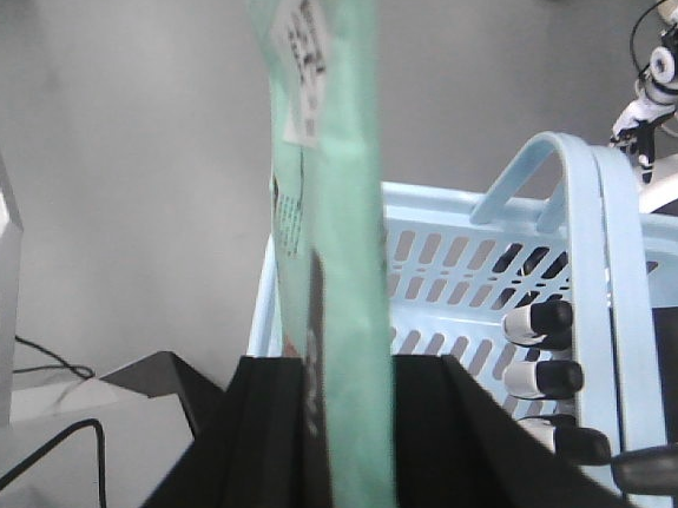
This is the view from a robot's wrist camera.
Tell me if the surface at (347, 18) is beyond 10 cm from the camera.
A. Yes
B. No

B. No

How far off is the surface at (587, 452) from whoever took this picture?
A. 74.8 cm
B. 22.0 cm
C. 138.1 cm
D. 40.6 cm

B. 22.0 cm

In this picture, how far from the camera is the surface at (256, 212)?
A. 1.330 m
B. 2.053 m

A. 1.330 m

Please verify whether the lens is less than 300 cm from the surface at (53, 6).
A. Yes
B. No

A. Yes

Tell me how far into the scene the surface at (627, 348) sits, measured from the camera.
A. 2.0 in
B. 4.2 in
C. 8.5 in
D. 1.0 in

C. 8.5 in

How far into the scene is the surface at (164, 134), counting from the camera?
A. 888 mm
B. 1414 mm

B. 1414 mm

